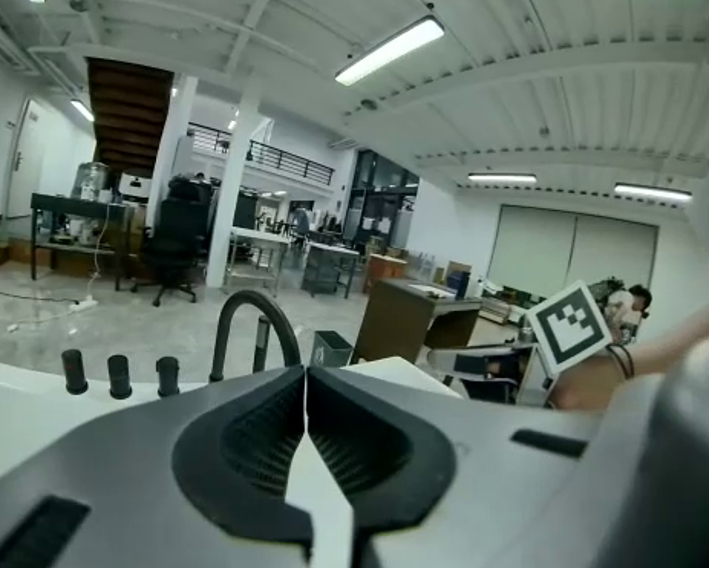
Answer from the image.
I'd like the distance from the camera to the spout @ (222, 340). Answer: Around 0.4 m
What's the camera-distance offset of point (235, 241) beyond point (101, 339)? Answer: Around 1.6 m
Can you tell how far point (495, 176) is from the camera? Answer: Around 3.5 m
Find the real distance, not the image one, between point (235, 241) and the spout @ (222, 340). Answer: Around 2.6 m
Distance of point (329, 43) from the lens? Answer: Around 1.6 m
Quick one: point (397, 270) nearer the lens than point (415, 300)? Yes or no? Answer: No
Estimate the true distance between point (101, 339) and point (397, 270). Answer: Around 4.3 m
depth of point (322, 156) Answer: Around 4.9 m
